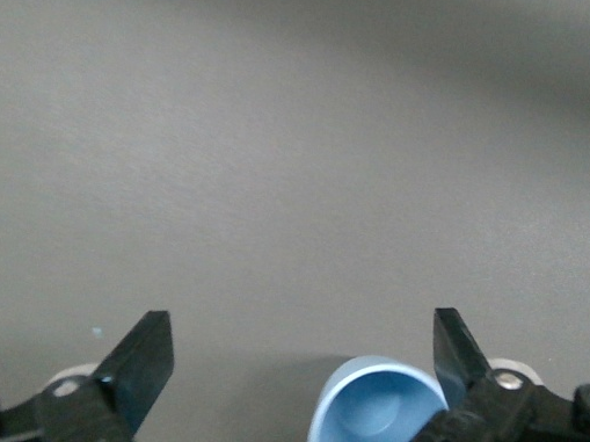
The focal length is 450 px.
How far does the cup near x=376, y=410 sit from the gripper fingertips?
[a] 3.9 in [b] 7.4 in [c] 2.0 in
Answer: b
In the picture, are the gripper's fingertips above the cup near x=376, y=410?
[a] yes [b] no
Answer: a
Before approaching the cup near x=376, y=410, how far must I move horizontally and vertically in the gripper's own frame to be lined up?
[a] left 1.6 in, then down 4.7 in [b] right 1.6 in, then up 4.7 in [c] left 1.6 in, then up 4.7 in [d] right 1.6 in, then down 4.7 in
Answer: d
